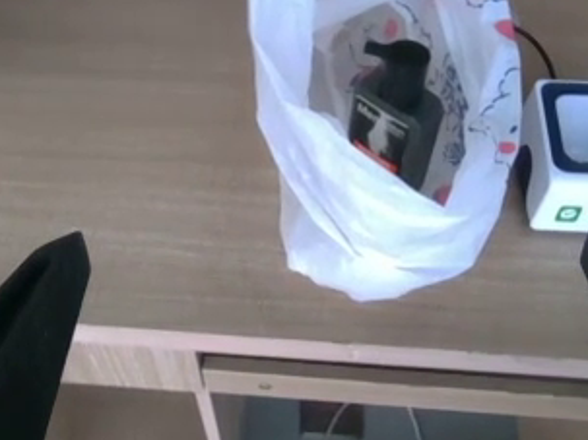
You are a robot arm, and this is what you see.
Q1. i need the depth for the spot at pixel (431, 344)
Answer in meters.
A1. approximately 0.44 m

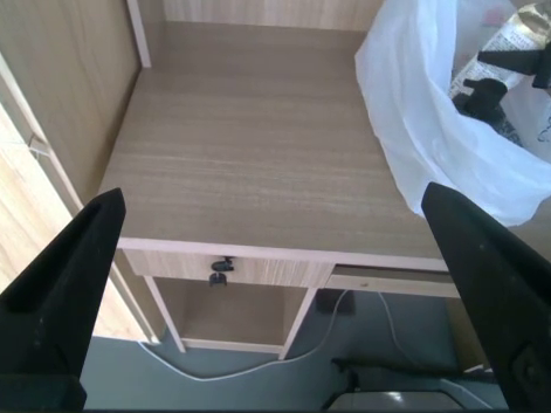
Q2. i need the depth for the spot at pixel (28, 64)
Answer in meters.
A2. approximately 0.34 m

